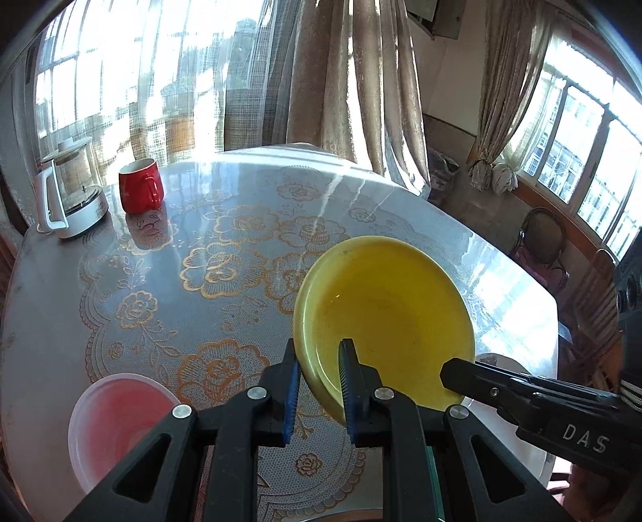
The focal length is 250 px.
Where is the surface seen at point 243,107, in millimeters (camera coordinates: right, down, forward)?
(-305, -702, 785)

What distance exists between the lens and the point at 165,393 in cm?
13.2

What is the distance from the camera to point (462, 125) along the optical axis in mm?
1615

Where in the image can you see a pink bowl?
(120, 422)

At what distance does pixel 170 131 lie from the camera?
2.136 ft

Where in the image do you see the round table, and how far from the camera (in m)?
[241, 193], 0.454 m

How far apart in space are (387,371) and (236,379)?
136 mm

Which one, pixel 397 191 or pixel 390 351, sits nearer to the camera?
pixel 390 351

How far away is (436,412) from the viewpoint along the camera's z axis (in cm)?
6.9

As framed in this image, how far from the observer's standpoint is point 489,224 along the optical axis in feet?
5.843

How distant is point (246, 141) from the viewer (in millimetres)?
890

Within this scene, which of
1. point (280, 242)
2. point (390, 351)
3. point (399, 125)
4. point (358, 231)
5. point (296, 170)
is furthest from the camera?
point (399, 125)

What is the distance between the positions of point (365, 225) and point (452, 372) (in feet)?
1.164

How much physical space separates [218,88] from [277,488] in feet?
3.570

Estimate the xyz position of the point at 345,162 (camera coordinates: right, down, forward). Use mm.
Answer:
(83, -368, 704)

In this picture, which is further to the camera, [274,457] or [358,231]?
[358,231]

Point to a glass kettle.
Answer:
(72, 189)

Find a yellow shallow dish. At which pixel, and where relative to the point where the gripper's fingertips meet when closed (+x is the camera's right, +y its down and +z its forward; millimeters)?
(393, 305), offset (51, -18, 32)

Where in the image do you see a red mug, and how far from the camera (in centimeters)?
(141, 185), 31.7 centimeters

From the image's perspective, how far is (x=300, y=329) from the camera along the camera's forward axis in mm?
108

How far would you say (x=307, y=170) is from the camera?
595mm

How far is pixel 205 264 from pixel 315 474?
274 mm
